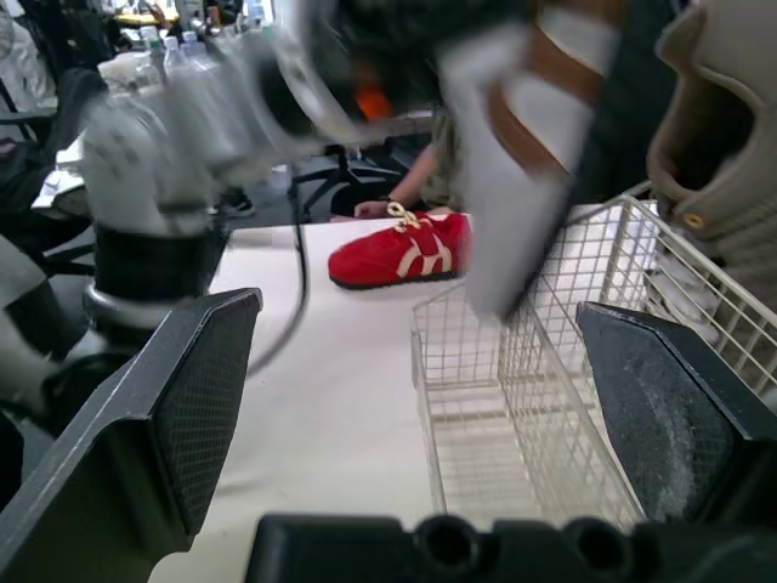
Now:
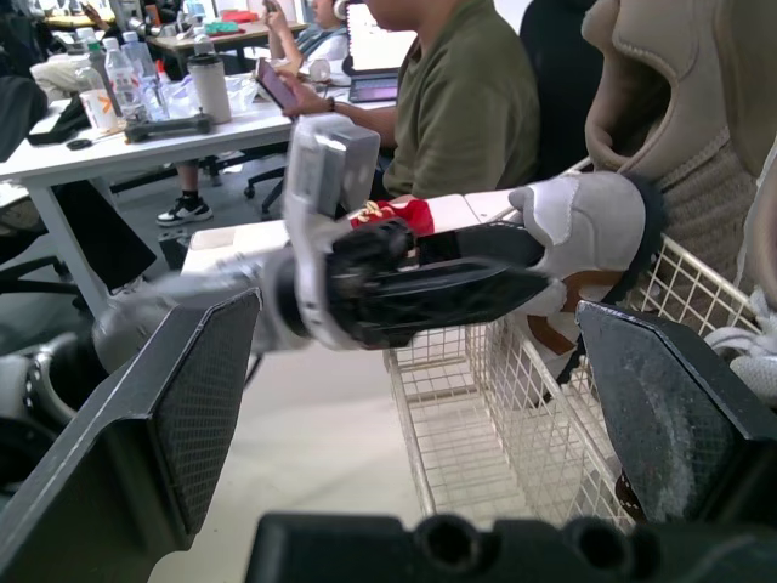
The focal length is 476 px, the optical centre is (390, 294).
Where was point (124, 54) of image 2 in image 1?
[182, 52]
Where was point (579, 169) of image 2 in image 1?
[635, 195]
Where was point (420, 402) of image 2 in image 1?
[445, 421]
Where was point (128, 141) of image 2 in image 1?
hidden
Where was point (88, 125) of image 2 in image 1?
hidden
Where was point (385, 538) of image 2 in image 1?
on the gripper
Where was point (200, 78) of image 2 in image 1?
hidden
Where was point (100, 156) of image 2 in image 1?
hidden
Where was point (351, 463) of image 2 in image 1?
[368, 479]
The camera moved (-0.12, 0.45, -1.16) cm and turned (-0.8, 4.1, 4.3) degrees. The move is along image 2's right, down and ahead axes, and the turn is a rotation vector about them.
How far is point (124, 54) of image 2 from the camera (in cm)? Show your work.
In image 1: (182, 52)
Lens distortion: small
With the camera's turn undone = (182, 52) rotated by (0.8, -4.1, -4.3) degrees = (119, 53)
Parallax in x = 119 - 124 = -5 px, too small to triangulate
Estimated depth ~ 103.7 cm
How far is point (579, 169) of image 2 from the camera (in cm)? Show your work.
In image 1: (635, 195)
Lens distortion: small
With the camera's turn undone = (635, 195) rotated by (0.8, -4.1, -4.3) degrees = (586, 175)
Parallax in x = 586 - 579 = 7 px, too small to triangulate
Estimated depth ~ 29.9 cm
